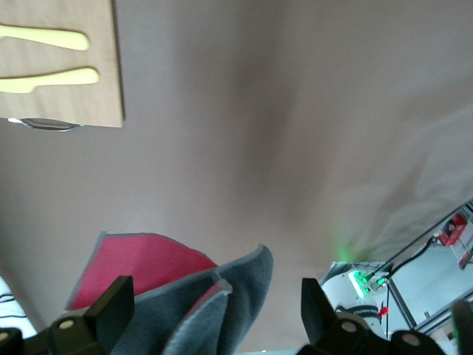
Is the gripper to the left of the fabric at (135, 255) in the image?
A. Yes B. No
B

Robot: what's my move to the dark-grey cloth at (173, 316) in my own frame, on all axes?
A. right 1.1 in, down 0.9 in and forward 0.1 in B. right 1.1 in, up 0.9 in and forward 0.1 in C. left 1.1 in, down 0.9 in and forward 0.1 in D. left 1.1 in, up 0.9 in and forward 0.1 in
C

